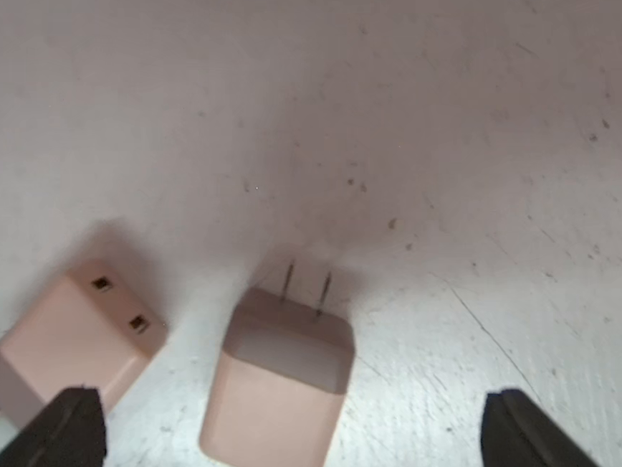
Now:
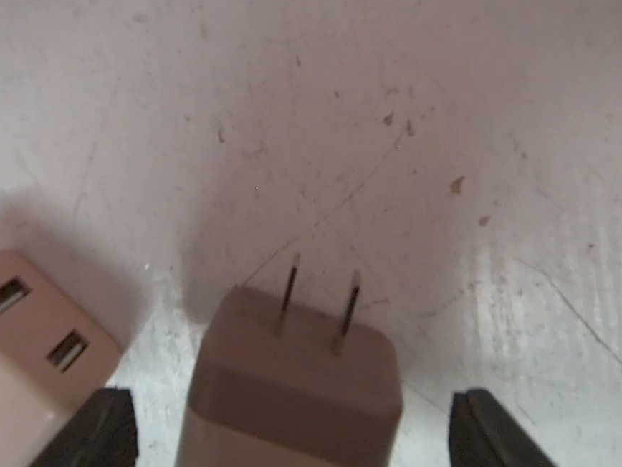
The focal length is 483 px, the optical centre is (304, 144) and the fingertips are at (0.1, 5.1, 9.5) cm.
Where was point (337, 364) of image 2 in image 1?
[316, 328]
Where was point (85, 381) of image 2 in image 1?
[151, 343]
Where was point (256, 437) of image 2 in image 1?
[267, 362]
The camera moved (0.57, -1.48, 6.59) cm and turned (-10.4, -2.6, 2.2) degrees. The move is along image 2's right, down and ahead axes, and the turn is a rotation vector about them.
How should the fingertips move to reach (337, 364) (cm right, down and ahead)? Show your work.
Same point in image 1: (316, 328)
Lens distortion: small
With the camera's turn undone = (316, 328) rotated by (10.4, 2.6, -2.2) degrees = (342, 232)
Shift in y = 232 − 364 = -132 px
Pixels from centre = 232 − 144 = 88 px
Depth = (focal length × move down − pixels from centre × move ahead) / shift = (483 × (-1.48) − 88 × 6.59) / (-132) = (-714.84 − 579.92) / (-132) = -1294.76 / (-132) = 9.8 cm
Right of the camera ≈ 0.7 cm
Down from the camera ≈ 4.2 cm
From the fingertips = (right, down, depth) − fingertips = (0.7, 4.2, 9.8) − (0.1, 5.1, 9.5) = (0.6, -0.9, 0.3) cm
Between the fingers? maybe
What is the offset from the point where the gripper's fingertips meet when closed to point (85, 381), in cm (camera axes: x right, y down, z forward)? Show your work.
Same point in image 1: (151, 343)
Lens distortion: small
With the camera's turn undone = (151, 343) rotated by (10.4, 2.6, -2.2) degrees = (188, 250)
Shift in y = 250 − 381 = -131 px
Pixels from centre = 250 − 144 = 106 px
Depth = (focal length × move down − pixels from centre × move ahead) / shift = (483 × (-1.48) − 106 × 6.59) / (-131) = (-714.84 − 698.54) / (-131) = -1413.38 / (-131) = 10.8 cm
Right of the camera ≈ -4.9 cm
Down from the camera ≈ 4.9 cm
From the fingertips = (right, down, depth) − fingertips = (-4.9, 4.9, 10.8) − (0.1, 5.1, 9.5) = (-5.0, -0.2, 1.3) cm
Between the fingers? maybe
